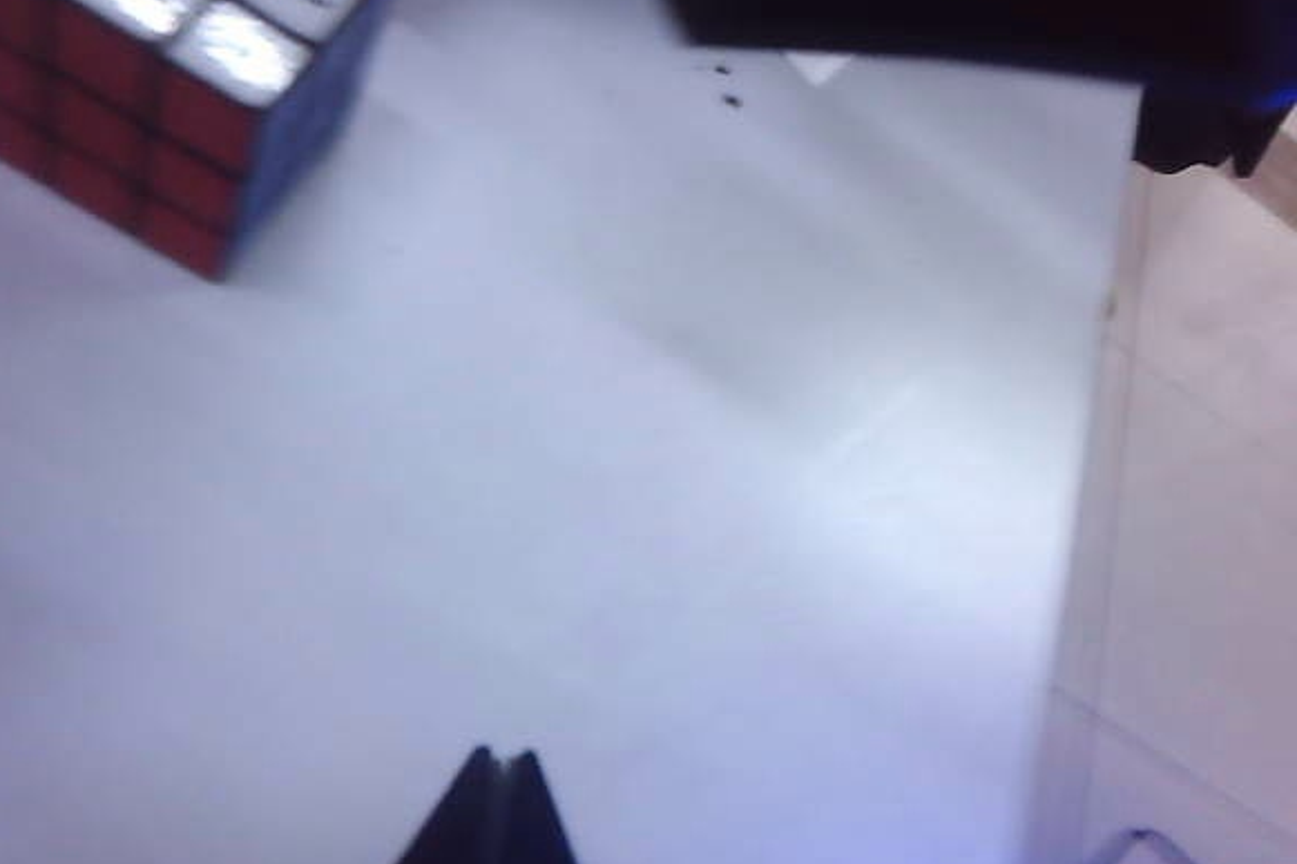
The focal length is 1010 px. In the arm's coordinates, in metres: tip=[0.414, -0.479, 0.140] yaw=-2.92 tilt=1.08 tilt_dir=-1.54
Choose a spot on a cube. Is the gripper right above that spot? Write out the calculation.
Cube: pixel (168, 1)
Where the gripper would land: (344, 857)
Gap right in the picture: about -0.056 m
Gap up in the picture: about 0.117 m
Picture right, in the arm's axes = (cos(yaw), sin(yaw)) = (cos(-2.92), sin(-2.92)) = (-0.976, -0.220)
Picture up, in the arm's axes = (-sin(yaw), cos(yaw)) = (0.220, -0.976)
Move = gap right * picture right + gap up * picture up = -0.056 * (-0.976, -0.220) + 0.117 * (0.220, -0.976) = (0.080, -0.102) m
Target = tip + move = (0.414, -0.479) + (0.080, -0.102) = (0.494, -0.581) m
Distance to move = sqrt(0.080^2 + (-0.102)^2) = 0.130 m
Lined up (within 0.02 m)? 0.130 >= 0.02, so no
